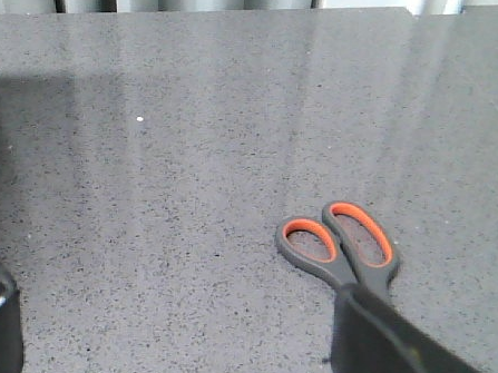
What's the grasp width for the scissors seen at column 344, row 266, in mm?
Approx. 83 mm.

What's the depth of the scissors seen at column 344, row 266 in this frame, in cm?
Approx. 36 cm.

